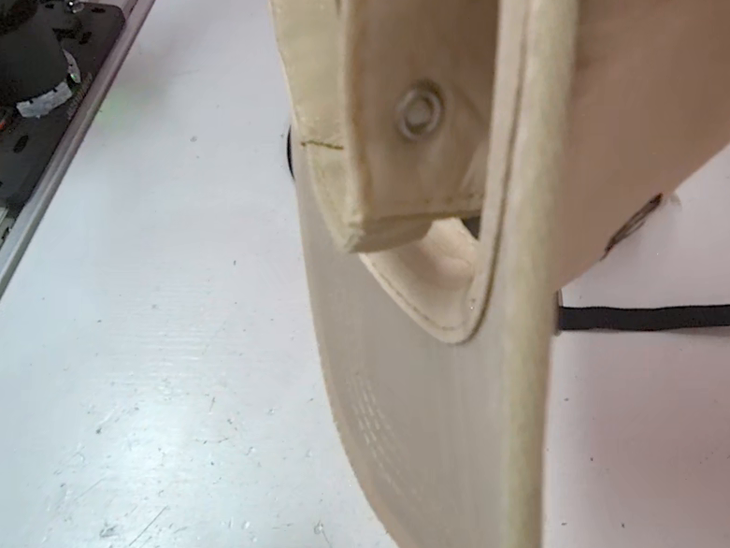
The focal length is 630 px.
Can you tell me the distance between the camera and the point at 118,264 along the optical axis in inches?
17.75

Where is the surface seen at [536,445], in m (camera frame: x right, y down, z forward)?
(0.019, 0.017, 0.066)

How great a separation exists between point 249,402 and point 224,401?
0.01 m

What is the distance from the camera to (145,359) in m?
0.41

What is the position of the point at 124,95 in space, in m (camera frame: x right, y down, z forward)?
(-0.171, -0.127, 0.536)

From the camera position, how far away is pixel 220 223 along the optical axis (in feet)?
1.51

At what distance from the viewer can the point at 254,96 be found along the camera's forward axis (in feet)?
1.73

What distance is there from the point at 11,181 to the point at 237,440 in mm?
234

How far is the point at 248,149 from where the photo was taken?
1.633 ft

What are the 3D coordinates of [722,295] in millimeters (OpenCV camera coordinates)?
(245, 15, 388)

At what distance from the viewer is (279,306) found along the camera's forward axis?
420 millimetres

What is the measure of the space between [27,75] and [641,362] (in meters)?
0.45

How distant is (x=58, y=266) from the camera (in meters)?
0.45

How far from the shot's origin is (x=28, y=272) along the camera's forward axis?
0.45 metres

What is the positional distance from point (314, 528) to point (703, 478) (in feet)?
0.70

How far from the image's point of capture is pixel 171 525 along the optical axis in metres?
0.36
